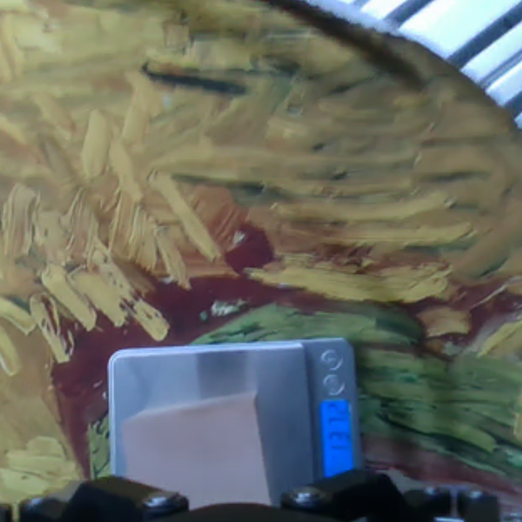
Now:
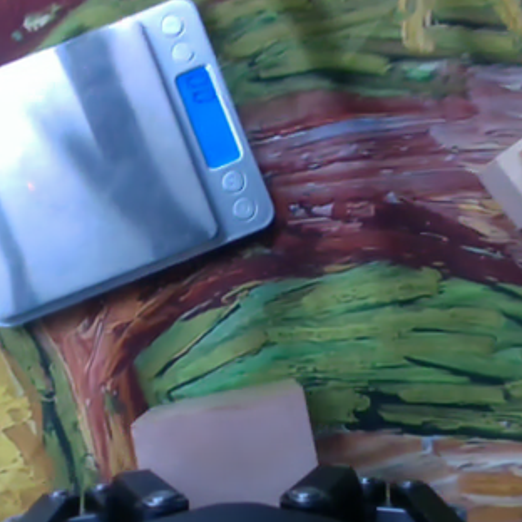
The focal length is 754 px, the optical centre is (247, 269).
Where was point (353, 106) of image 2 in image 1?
[457, 473]
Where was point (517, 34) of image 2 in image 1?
out of view
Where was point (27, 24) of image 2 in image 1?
[214, 308]
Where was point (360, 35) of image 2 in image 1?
[479, 413]
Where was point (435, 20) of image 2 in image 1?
out of view
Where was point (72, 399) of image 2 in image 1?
out of view
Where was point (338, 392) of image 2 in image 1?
out of view
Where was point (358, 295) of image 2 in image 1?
out of view
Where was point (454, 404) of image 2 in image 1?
out of view
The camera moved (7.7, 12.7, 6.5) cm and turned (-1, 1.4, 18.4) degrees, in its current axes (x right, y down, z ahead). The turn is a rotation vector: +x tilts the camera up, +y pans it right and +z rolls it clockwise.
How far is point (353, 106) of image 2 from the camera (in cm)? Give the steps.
Same point in image 1: (457, 473)
Lens distortion: small
Corrected for the turn = (457, 473) rotated by (1, -1.4, -18.4) degrees = (488, 385)
Shift in y = 385 − 106 = 279 px
Pixels from centre = 385 − 269 = 116 px
Depth = (focal length × move down − pixels from centre × move ahead) ÷ shift = (754 × 12.7 − 116 × 6.5) ÷ 279 = (9575.8 − 754) ÷ 279 = 8821.8 ÷ 279 = 31.6 cm
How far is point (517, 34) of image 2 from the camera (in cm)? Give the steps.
Same point in image 1: out of view, so can't triangulate
Depth by eye ≈ 32.4 cm
